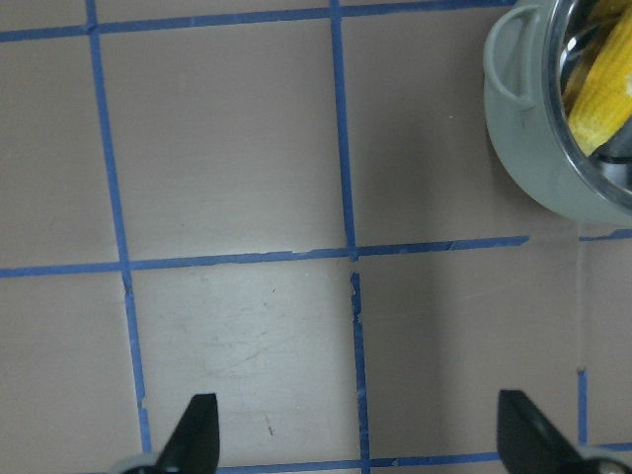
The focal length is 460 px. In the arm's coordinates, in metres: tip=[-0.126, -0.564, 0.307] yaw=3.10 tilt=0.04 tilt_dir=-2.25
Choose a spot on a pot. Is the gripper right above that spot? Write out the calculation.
Pot: pixel (536, 43)
Where the gripper would land: (326, 268)
Offset right in the image ≈ 0.150 m
Offset up in the image ≈ 0.180 m
Image right, in the arm's axes = (cos(yaw), sin(yaw)) = (cos(3.10), sin(3.10)) = (-0.999, 0.042)
Image up, in the arm's axes = (-sin(yaw), cos(yaw)) = (-0.042, -0.999)
Move = offset right · image right + offset up · image up = 0.150 · (-0.999, 0.042) + 0.180 · (-0.042, -0.999) = (-0.157, -0.174) m
Goal = tip + move = (-0.126, -0.564) + (-0.157, -0.174) = (-0.283, -0.738) m
Distance to move = √((-0.157)² + (-0.174)²) = 0.234 m
Lined up (within 0.02 m)? 0.234 ≥ 0.02, so no
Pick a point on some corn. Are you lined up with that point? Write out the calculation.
Corn: pixel (602, 109)
Where the gripper would land: (326, 268)
Offset right in the image ≈ 0.227 m
Offset up in the image ≈ 0.142 m
Image right, in the arm's axes = (cos(yaw), sin(yaw)) = (cos(3.10), sin(3.10)) = (-0.999, 0.042)
Image up, in the arm's axes = (-sin(yaw), cos(yaw)) = (-0.042, -0.999)
Move = offset right · image right + offset up · image up = 0.227 · (-0.999, 0.042) + 0.142 · (-0.042, -0.999) = (-0.233, -0.132) m
Goal = tip + move = (-0.126, -0.564) + (-0.233, -0.132) = (-0.359, -0.696) m
Distance to move = √((-0.233)² + (-0.132)²) = 0.268 m
Lined up (within 0.02 m)? 0.268 ≥ 0.02, so no
